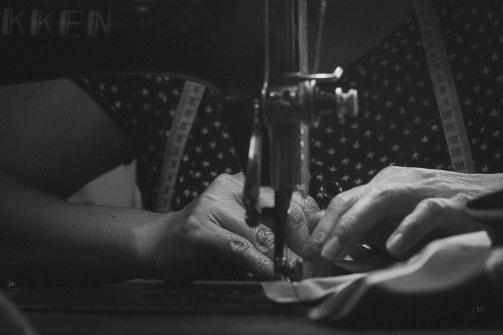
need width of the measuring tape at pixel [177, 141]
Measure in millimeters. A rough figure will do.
approximately 18 mm
